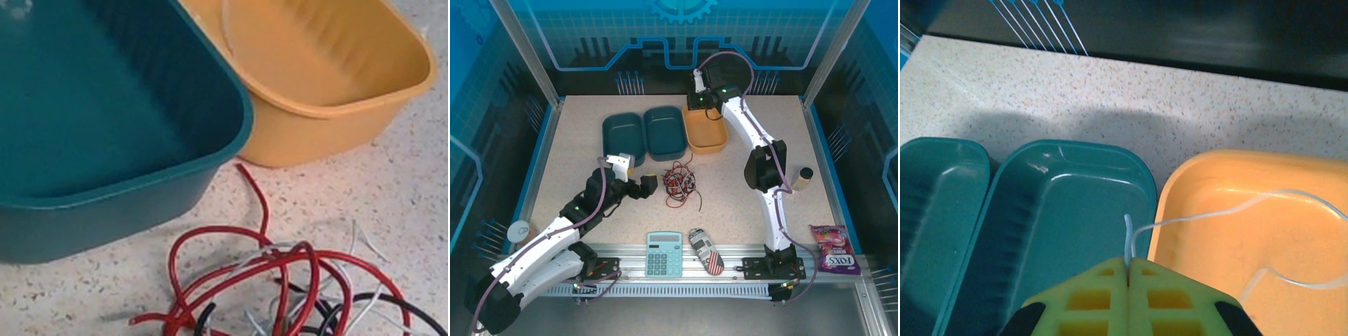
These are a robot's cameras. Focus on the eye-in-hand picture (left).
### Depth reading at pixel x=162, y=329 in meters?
Approximately 0.311 metres.

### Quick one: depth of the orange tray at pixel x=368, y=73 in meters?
Somewhere near 0.477 metres.

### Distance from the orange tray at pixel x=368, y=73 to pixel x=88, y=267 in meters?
It comes to 0.263 metres.

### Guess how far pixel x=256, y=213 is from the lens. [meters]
0.380 metres or so.

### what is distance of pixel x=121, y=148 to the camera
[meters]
It's roughly 0.377 metres from the lens.

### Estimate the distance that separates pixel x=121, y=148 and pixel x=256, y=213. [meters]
Best guess: 0.087 metres.

